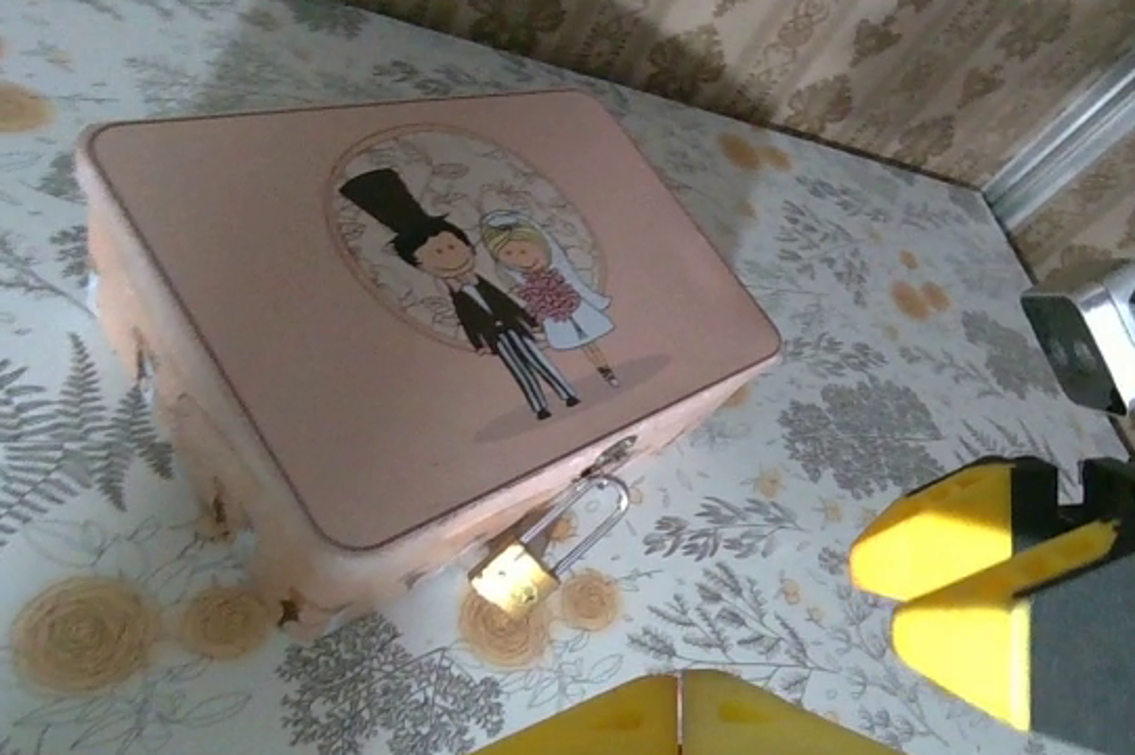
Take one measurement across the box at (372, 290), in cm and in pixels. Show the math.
Actual span ~ 25.0 cm
Endpoints: (157, 416), (631, 140)
Span in the image = sqrt((631 - 157)**2 + (416 - 140)**2) = 548 px
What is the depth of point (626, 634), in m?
0.373
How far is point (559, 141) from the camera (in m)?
0.393
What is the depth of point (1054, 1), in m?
0.676
